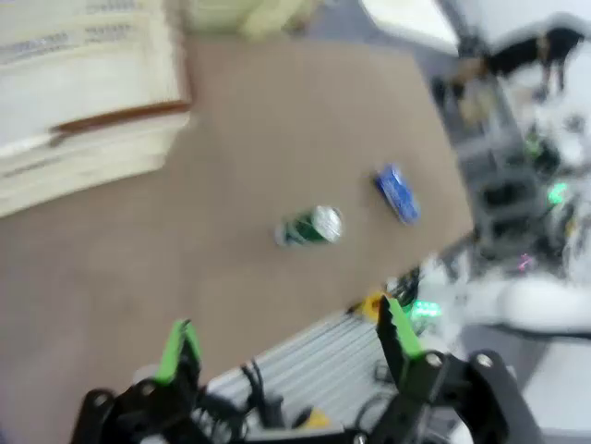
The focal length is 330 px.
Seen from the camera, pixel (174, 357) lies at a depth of 11.3 cm.
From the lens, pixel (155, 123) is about 31.7 cm away.
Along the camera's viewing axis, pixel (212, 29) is 60.6 cm out.
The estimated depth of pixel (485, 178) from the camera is 245.7 cm.
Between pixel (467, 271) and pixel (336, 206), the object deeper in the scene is pixel (467, 271).
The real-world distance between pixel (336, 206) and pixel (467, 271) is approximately 198.7 cm.
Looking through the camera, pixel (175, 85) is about 31.9 cm away.
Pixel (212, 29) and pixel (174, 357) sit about 69.1 cm from each other.
